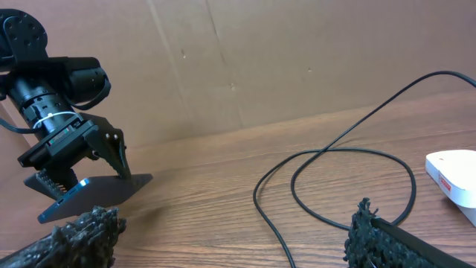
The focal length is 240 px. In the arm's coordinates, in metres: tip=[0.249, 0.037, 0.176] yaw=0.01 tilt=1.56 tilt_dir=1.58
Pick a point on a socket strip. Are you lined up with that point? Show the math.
Socket strip: at (454, 175)
Going straight down, the gripper lands: below the image
Gap right in the image ≈ 0.206 m
Gap up in the image ≈ 0.147 m
Image right, in the arm's axes = (cos(yaw), sin(yaw)) = (cos(0.01), sin(0.01)) = (1.000, 0.010)
Image up, in the arm's axes = (-sin(yaw), cos(yaw)) = (-0.010, 1.000)
Move = gap right × image right + gap up × image up = 0.206 × (1.000, 0.010) + 0.147 × (-0.010, 1.000) = (0.205, 0.149) m
New position = tip + move = (0.249, 0.037) + (0.205, 0.149) = (0.454, 0.186) m
Distance to move = √(0.205² + 0.149²) = 0.253 m
Lined up (within 0.02 m)? 0.253 ≥ 0.02, so no
